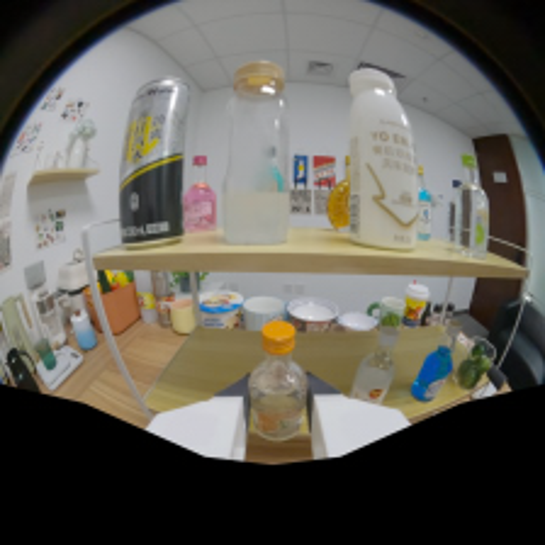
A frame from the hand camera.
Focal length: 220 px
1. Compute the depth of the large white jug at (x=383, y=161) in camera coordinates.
about 10.5 centimetres
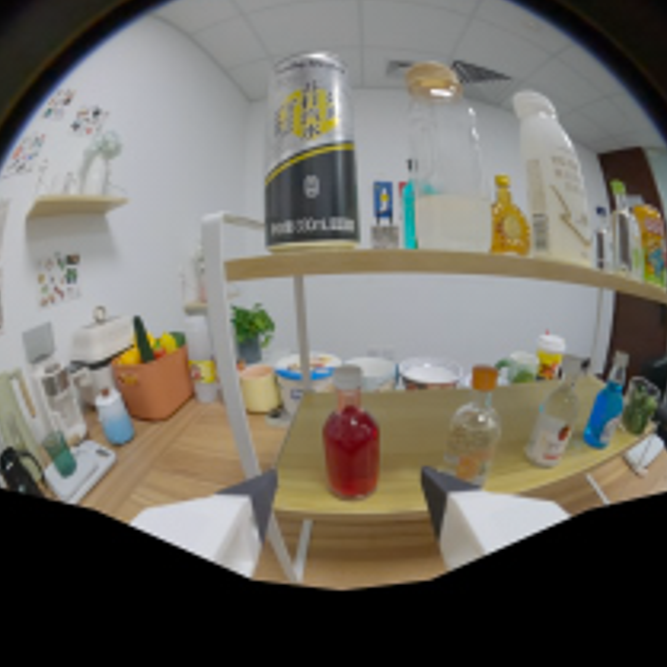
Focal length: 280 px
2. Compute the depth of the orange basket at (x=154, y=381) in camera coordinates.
about 51.6 centimetres
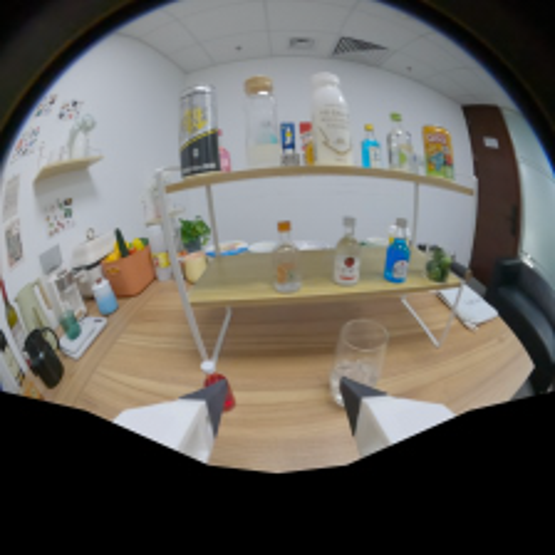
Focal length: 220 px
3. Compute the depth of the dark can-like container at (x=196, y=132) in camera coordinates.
about 21.0 centimetres
